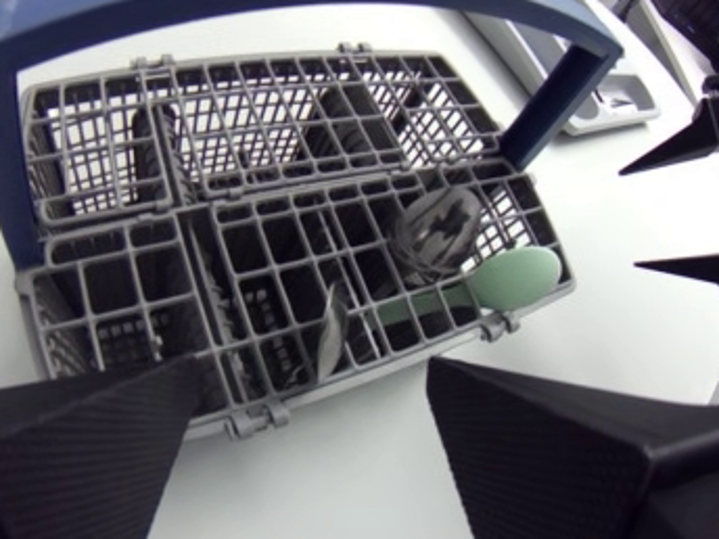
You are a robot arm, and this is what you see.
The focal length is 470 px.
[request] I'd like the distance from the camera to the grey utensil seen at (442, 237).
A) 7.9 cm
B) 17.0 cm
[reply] B
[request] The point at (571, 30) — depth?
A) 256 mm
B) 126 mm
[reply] B
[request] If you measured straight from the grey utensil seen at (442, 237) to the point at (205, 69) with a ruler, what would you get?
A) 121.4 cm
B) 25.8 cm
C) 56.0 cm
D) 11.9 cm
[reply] D
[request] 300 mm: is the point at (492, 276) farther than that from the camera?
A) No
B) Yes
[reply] A
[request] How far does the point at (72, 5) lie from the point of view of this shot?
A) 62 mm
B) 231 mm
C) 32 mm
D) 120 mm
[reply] A
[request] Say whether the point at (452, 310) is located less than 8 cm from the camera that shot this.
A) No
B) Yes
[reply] A
